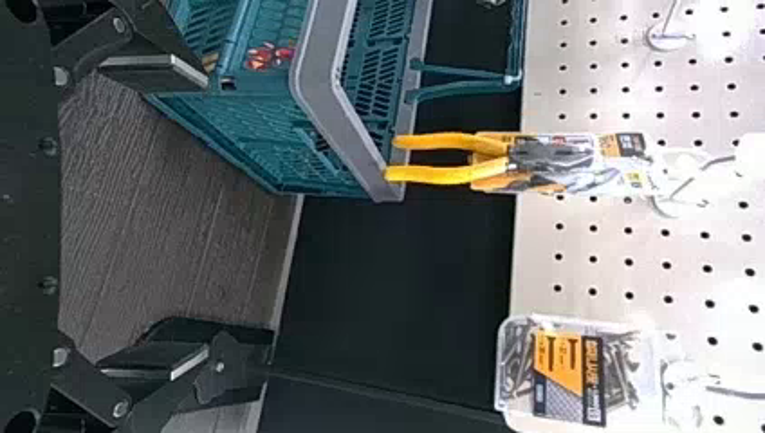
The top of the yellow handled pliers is 25cm above the floor.
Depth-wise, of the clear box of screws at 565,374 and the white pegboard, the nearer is the clear box of screws.
